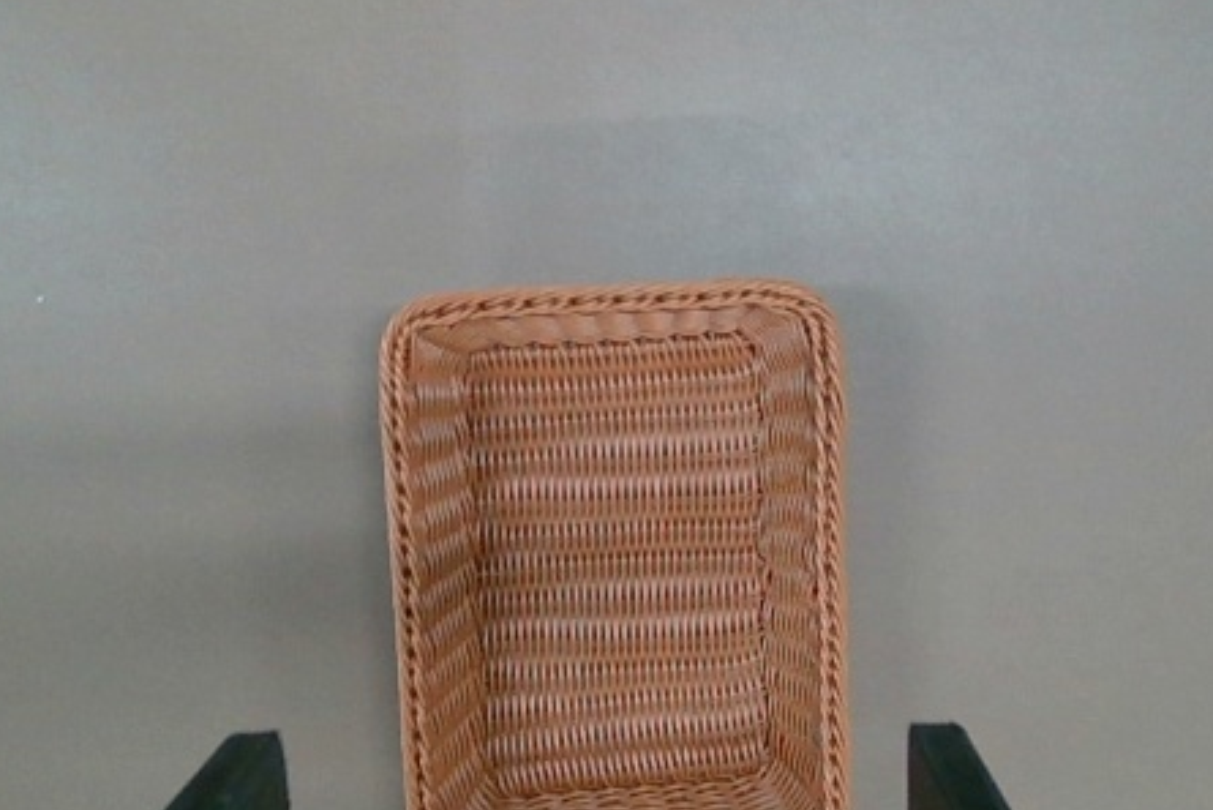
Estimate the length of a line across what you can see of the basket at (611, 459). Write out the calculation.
True size ≈ 24.0 cm
Opposite edges: (396, 600), (839, 581)
Size in the image = √((839 − 396)² + (600 − 581)²) = 443 px
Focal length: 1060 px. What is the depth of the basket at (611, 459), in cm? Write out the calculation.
Depth = focal length × true size ÷ size in the image = 1060 × 24.0 ÷ 443 = 57.4 cm
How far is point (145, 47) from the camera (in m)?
0.60
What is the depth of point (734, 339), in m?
0.61
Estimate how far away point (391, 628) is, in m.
0.63
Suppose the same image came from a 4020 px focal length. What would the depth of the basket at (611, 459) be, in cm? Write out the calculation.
Depth = focal length × true size ÷ size in the image = 4020 × 24.0 ÷ 443 = 217.8 cm
